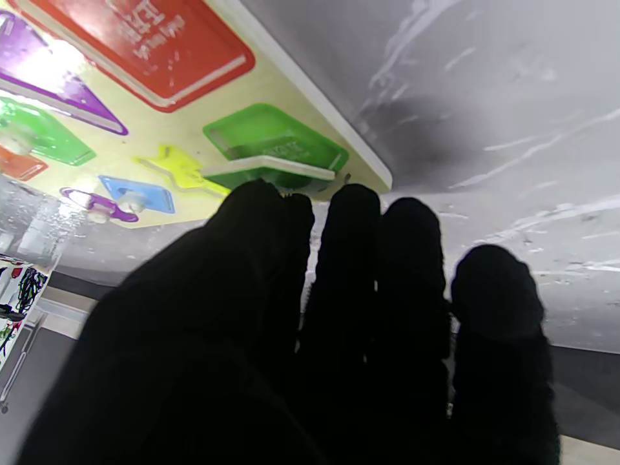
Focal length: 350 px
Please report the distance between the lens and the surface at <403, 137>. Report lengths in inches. Roughly 4.4 inches
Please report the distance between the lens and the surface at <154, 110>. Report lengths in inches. Roughly 4.6 inches
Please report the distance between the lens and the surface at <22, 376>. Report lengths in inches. Roughly 30.6 inches
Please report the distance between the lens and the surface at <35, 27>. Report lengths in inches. Roughly 3.6 inches
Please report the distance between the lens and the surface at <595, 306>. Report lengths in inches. Roughly 8.9 inches
